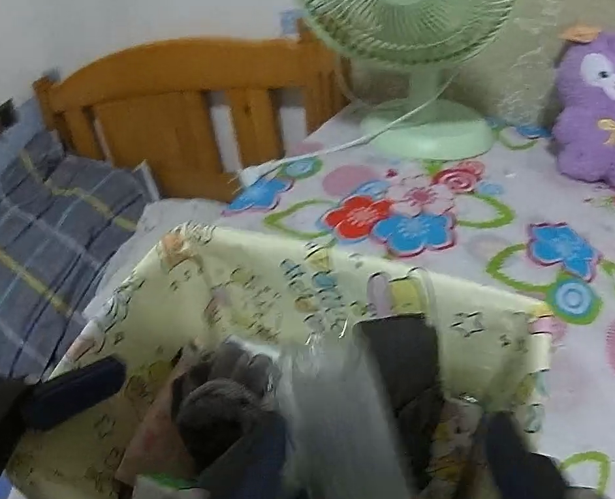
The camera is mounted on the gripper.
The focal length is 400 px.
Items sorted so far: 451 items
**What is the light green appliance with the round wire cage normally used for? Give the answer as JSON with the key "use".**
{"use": "blowing air to cool people or a room"}

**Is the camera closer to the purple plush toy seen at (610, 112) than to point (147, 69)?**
yes

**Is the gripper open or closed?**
It looks open

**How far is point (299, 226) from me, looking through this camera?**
Depth: 36.6 cm.

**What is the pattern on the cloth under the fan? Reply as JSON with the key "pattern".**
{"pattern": "colourful flowers on a white background"}

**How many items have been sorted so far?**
451 items

